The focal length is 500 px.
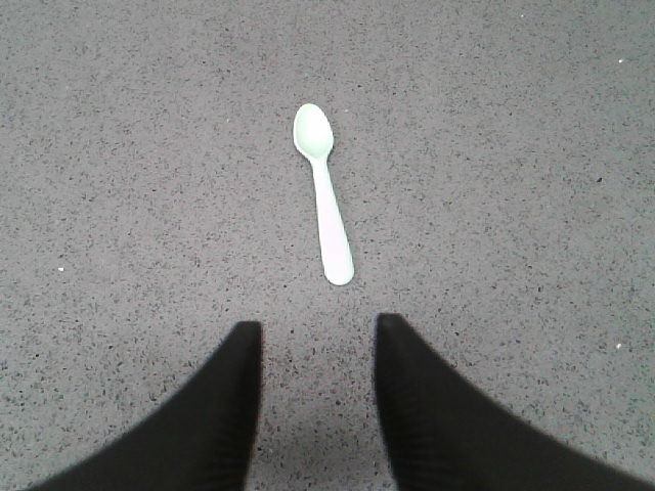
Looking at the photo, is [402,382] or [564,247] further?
[564,247]

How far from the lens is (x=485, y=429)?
74 mm

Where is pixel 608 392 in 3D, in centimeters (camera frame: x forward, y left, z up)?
(33.8, -19.3, -11.2)

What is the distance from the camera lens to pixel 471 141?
1.408ft

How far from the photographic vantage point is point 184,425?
0.243 feet

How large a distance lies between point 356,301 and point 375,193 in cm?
9.1

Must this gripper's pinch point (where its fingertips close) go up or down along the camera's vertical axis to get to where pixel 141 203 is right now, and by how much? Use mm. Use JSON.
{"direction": "up", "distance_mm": 46}

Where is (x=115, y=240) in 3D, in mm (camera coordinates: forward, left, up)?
(373, 148, -13)

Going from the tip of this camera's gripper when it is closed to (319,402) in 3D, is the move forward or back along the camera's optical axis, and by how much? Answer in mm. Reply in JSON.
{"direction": "forward", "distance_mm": 207}

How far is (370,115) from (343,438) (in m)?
0.260

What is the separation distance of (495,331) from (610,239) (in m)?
0.124

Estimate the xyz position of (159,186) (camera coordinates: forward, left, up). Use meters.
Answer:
(0.395, 0.123, 0.029)

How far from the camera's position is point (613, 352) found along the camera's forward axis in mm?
351

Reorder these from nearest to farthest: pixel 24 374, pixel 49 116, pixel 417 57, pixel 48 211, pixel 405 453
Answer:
pixel 405 453
pixel 24 374
pixel 48 211
pixel 49 116
pixel 417 57

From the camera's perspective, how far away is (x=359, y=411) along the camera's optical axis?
0.326 m

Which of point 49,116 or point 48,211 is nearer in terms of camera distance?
point 48,211

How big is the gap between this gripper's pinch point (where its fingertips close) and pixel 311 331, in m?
0.232

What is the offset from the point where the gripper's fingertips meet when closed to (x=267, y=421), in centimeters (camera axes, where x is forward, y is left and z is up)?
(20.0, 3.1, -9.5)

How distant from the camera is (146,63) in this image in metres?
0.453

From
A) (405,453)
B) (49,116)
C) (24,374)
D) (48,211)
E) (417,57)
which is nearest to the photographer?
(405,453)

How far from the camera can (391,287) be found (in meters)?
0.365

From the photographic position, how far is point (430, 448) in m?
0.073

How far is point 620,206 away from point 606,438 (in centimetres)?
18.0

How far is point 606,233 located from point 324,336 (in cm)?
23.2

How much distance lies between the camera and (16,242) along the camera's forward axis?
14.52 inches

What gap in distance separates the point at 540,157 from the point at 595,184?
1.84 inches
